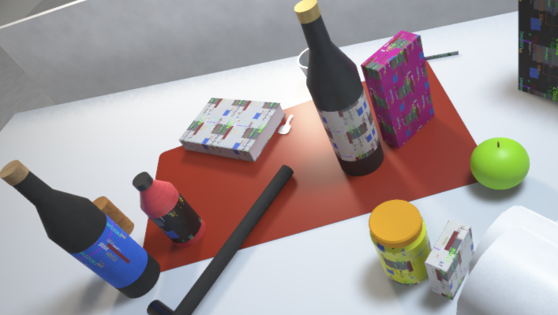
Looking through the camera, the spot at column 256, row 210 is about 0.734 m away.
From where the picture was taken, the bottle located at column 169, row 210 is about 0.704 m away.
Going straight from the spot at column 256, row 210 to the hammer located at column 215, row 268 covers 0.116 m.
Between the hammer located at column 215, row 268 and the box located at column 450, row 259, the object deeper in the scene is the hammer.
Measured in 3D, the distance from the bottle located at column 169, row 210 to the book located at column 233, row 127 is 0.257 m.
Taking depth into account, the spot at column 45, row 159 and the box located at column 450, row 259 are 1.072 m apart.
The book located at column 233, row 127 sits 0.899 m from the camera.
